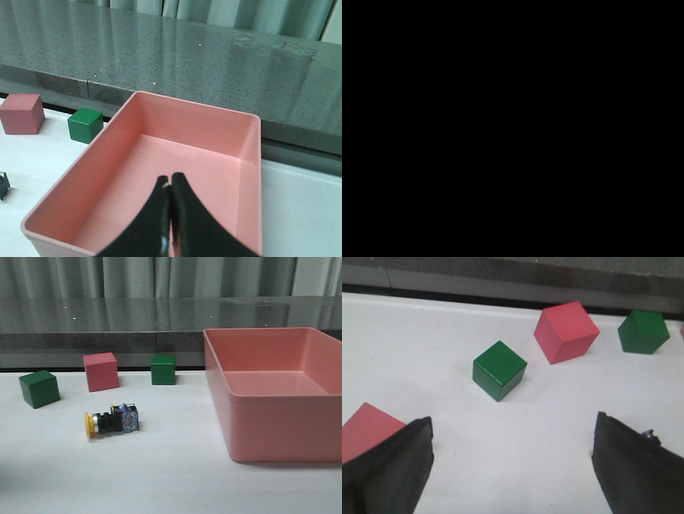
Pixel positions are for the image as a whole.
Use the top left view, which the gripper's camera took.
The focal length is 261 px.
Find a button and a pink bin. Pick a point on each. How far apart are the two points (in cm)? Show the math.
Button: at (2, 186), depth ≈ 39.4 cm
Pink bin: at (251, 160), depth ≈ 41.7 cm
Difference across the image ≈ 38.0 cm
Depth difference = 41.7 - 39.4 = 2.3 cm
Total distance = √(difference across the image² + depth difference²) = √(38.0² + 2.3²) = 38.1 cm
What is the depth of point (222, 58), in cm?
71.7
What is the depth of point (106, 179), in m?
0.426
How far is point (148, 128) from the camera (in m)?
0.532
